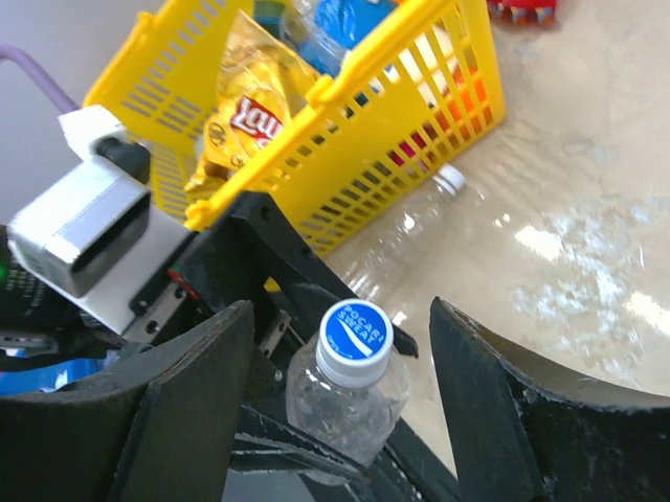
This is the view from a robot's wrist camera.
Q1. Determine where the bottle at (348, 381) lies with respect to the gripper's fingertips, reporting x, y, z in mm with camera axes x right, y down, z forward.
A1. 3, 33, 19

